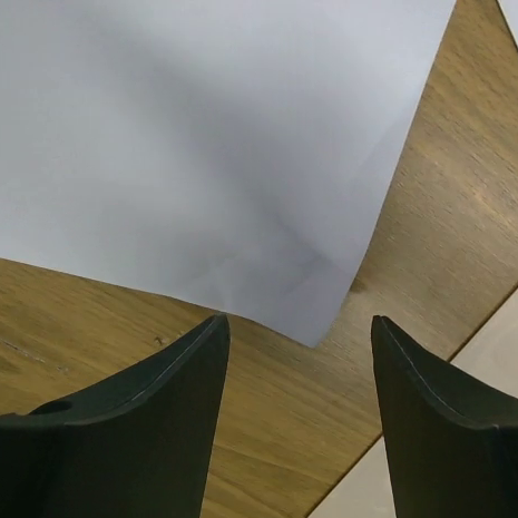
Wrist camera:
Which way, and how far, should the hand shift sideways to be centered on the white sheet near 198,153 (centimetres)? left 3.2 centimetres
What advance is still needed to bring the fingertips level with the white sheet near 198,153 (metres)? 0.039 metres
